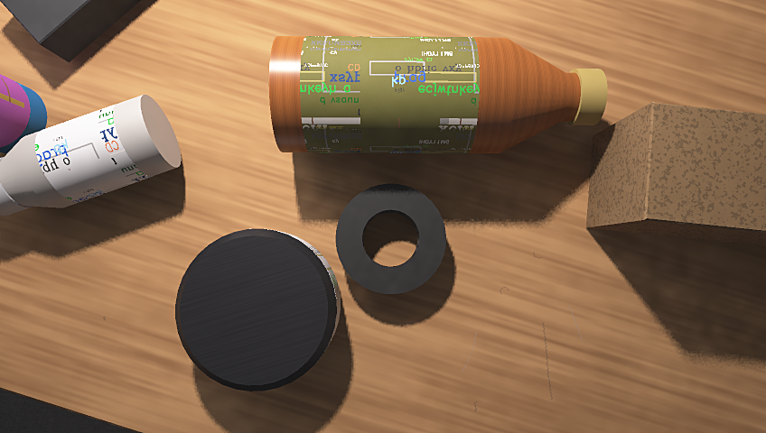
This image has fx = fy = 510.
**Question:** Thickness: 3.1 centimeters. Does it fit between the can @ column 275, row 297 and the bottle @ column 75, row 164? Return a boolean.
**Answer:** True

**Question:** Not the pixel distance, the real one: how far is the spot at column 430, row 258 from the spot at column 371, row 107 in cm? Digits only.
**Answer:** 8.9

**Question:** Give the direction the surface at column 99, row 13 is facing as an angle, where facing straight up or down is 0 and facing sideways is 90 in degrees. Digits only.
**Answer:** 90

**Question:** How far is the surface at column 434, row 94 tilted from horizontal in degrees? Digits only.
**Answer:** 15

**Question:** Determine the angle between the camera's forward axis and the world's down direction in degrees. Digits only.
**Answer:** 4

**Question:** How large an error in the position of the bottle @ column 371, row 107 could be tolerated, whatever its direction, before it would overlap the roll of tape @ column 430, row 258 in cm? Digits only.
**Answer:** 1.7

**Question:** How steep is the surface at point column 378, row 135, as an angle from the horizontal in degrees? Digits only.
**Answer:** 58

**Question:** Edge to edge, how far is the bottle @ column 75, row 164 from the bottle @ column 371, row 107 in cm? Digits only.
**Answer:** 6.2

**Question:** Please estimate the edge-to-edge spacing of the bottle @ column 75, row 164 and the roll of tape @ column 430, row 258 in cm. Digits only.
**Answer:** 9.6

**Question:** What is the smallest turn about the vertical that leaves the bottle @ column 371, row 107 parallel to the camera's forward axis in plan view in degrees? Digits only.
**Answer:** 89

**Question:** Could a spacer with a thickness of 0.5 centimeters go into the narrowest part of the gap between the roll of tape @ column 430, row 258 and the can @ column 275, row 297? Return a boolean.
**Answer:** True

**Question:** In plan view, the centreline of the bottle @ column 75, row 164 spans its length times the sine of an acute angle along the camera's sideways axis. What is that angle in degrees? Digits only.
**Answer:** 68

